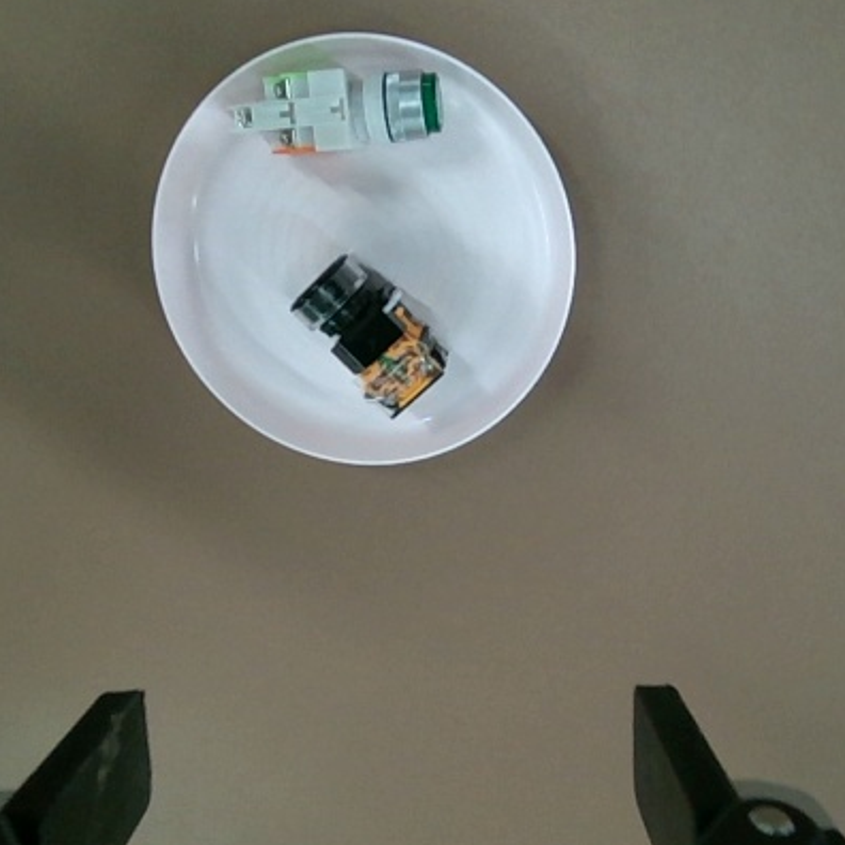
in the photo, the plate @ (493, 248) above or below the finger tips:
above
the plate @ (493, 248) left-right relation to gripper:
right
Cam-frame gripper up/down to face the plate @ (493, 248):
up
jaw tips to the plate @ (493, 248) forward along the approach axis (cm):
20.5
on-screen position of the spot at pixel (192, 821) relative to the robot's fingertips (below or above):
below
